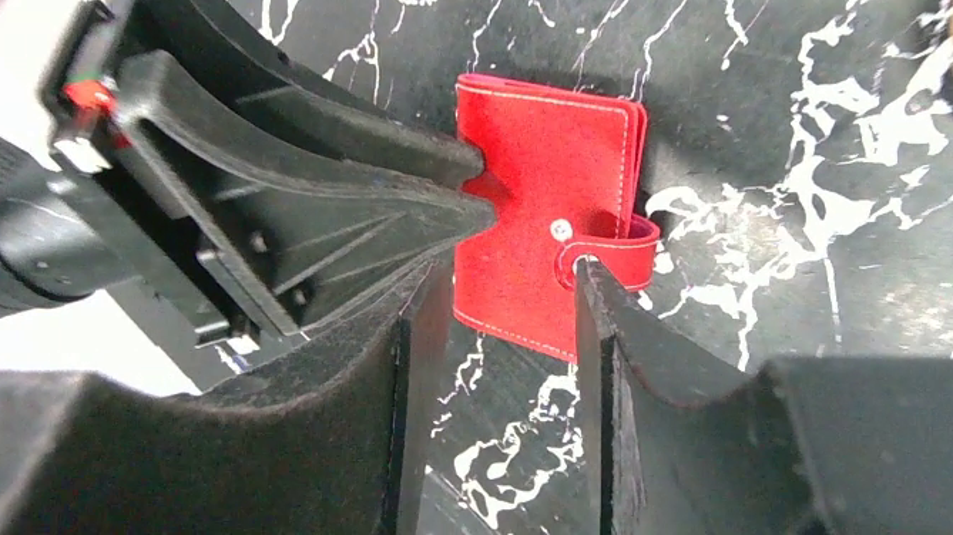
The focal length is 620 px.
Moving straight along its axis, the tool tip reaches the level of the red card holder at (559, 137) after 7.7cm.
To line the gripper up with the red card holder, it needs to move 1.5cm to the right.
